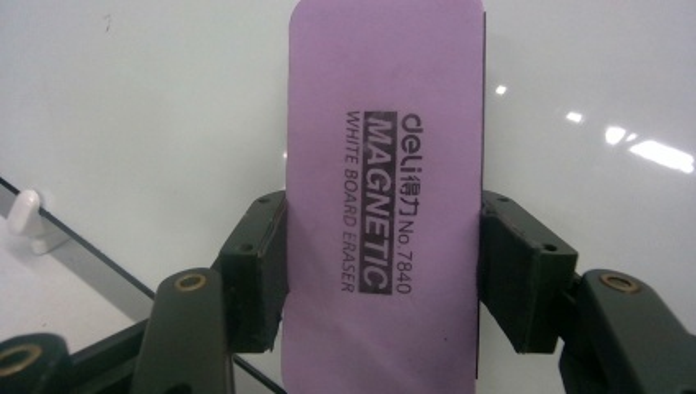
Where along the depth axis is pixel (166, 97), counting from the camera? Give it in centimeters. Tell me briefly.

Maybe 15.0 cm.

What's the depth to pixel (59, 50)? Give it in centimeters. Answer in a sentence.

It's 17.0 cm away.

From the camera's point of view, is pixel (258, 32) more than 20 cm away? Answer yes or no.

no

